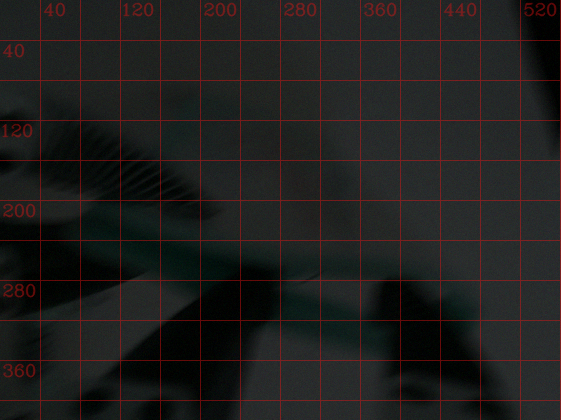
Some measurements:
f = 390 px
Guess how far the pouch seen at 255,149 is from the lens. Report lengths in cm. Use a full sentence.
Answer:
From the lens, the pouch seen at 255,149 is about 22.1 cm away.
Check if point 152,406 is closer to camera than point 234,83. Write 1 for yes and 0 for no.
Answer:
1
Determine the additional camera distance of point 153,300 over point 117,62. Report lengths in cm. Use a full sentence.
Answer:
Point 153,300 is more remote from the camera than point 117,62 by 3.5 cm.
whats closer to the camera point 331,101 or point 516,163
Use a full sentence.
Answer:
In the comparison between point 331,101 and point 516,163, the closer to the camera is point 331,101.
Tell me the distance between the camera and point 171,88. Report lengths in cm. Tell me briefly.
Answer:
Measured from the camera, point 171,88 is 23.9 cm away.
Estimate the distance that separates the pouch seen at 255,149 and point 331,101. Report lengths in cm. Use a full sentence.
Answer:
A straight line from the pouch seen at 255,149 to point 331,101 would be 7.3 cm long.
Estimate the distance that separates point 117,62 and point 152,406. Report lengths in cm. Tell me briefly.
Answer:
Between point 117,62 and point 152,406, the distance is 21.2 cm.
